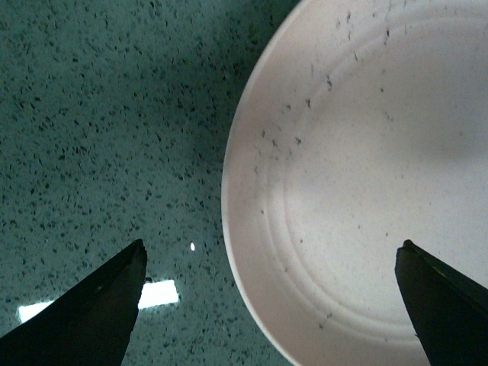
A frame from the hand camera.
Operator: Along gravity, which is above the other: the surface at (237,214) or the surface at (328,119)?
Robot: surface at (237,214)
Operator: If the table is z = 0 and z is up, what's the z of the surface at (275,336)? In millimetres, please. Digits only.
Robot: 30
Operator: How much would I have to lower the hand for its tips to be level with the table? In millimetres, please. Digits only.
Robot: 54
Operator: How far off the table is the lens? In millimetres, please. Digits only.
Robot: 150
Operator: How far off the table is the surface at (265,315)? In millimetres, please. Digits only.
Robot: 29
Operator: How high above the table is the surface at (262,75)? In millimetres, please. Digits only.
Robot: 27
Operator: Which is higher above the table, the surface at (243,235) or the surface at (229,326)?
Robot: surface at (243,235)
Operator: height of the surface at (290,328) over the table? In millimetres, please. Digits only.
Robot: 23
